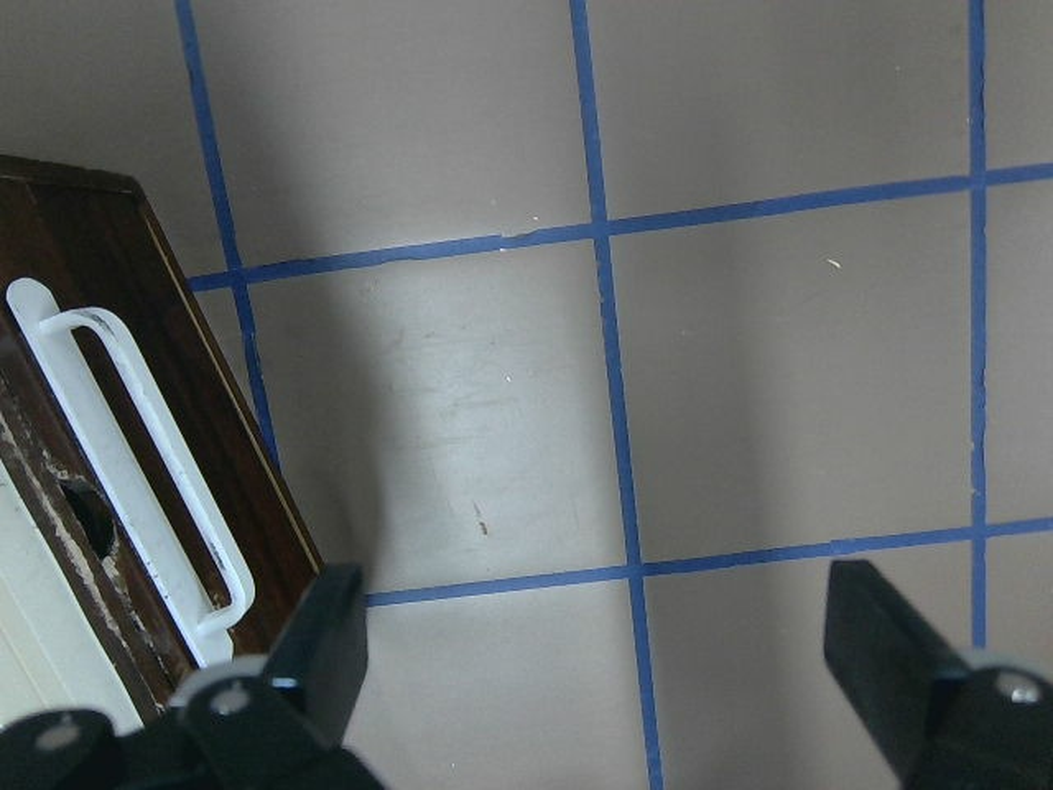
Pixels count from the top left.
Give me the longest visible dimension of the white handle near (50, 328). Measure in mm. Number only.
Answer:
165
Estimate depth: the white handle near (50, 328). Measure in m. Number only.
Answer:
0.345
